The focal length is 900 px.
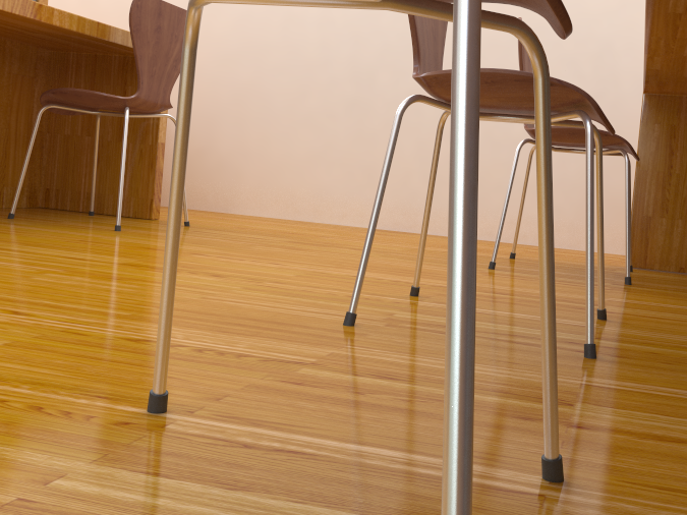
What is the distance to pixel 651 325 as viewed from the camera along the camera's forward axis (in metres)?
1.63

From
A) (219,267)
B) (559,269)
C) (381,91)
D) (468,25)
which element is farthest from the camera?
(381,91)

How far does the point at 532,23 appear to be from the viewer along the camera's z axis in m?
3.43

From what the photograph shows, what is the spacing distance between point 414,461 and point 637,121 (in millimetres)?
2867

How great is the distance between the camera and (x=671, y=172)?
277 centimetres

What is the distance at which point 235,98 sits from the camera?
385 cm

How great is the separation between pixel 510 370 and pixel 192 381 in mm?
406

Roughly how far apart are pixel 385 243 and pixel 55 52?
1.36 meters

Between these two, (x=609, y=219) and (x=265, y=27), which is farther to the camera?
(x=265, y=27)

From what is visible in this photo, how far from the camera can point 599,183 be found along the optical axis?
1.59 m

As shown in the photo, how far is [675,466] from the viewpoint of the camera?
2.59ft

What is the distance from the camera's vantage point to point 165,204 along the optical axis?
3.98 m

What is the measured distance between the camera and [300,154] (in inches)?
149

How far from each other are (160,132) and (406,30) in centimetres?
111

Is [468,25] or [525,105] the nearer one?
[468,25]

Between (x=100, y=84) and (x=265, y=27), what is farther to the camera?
(x=265, y=27)

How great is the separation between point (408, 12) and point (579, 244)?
9.84ft

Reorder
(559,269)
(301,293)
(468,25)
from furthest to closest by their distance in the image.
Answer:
(559,269) → (301,293) → (468,25)

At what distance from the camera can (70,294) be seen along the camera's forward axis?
1.46m

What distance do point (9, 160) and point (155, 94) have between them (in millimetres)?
655

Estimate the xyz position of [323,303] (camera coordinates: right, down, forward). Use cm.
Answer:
(-3, 8, 157)

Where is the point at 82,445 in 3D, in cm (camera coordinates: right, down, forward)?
(-21, 15, 74)

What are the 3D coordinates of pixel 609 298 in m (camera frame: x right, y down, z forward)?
(0.59, 0.09, 1.98)
